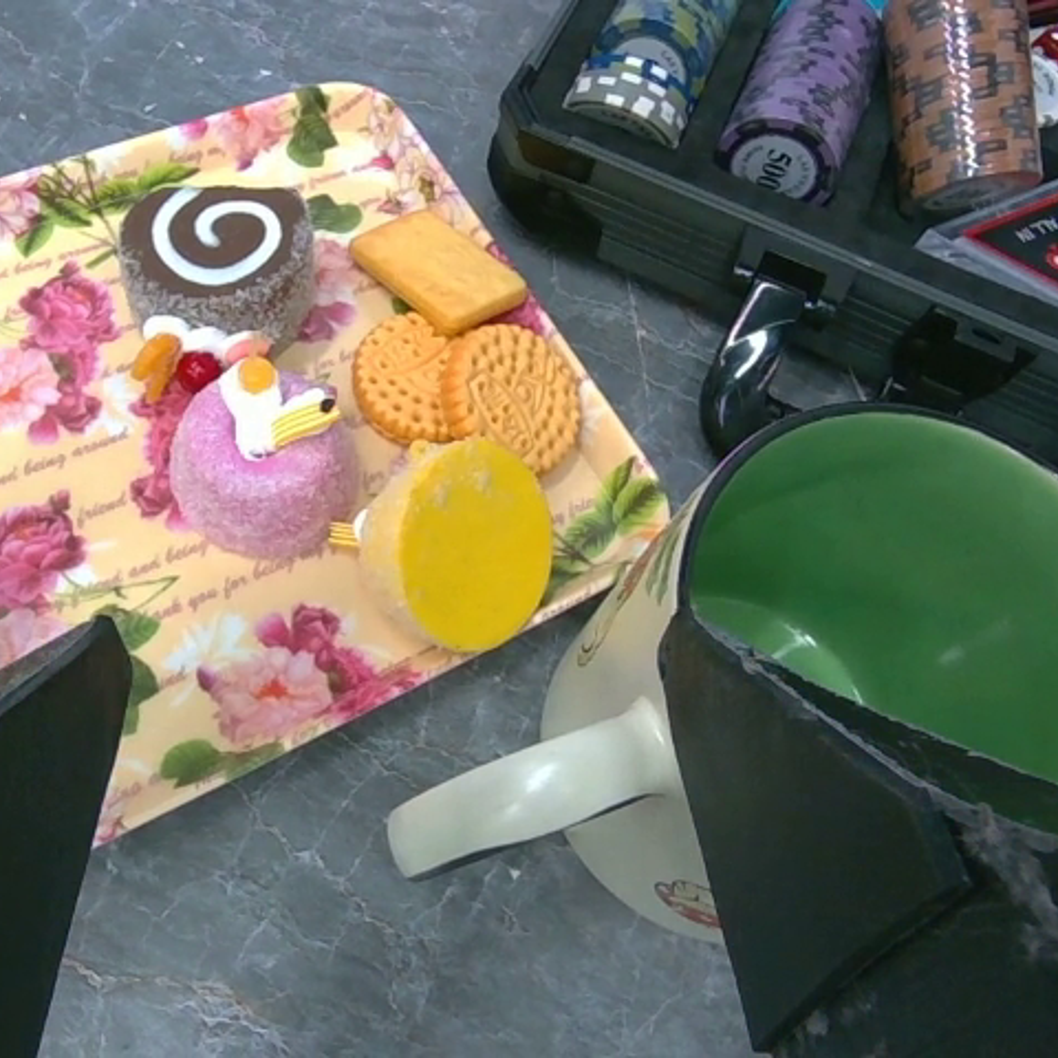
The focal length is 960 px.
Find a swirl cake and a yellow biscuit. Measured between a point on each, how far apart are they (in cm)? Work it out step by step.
Swirl cake: at (217, 243), depth: about 28.3 cm
Yellow biscuit: at (417, 254), depth: about 31.5 cm
Gap in the image plane: about 6.0 cm
Depth gap = 31.5 - 28.3 = 3.2 cm
Total distance = sqrt(gap in the image plane^2 + depth gap^2) = sqrt(6.0^2 + 3.2^2) = 6.8 cm
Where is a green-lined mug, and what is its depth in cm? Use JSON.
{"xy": [878, 545], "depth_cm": 23.2}
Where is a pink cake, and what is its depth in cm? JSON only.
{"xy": [261, 505], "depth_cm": 26.1}
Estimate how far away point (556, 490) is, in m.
0.299
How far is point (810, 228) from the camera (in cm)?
29.2
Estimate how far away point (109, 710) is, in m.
0.139
